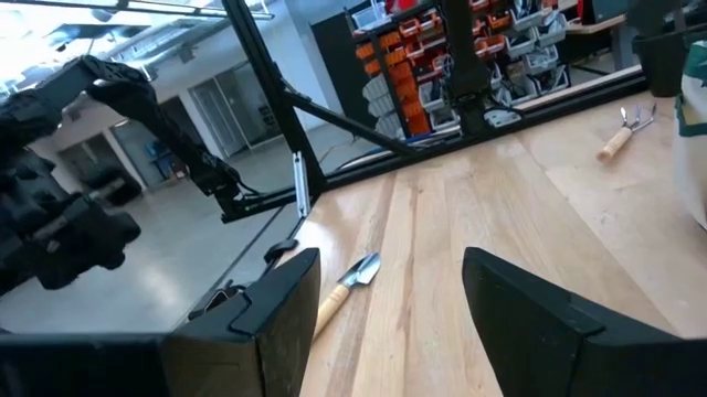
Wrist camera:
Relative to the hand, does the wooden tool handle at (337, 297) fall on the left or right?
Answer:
left
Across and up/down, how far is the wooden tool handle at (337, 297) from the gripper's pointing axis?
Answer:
3.1 cm to the left, 19.2 cm down
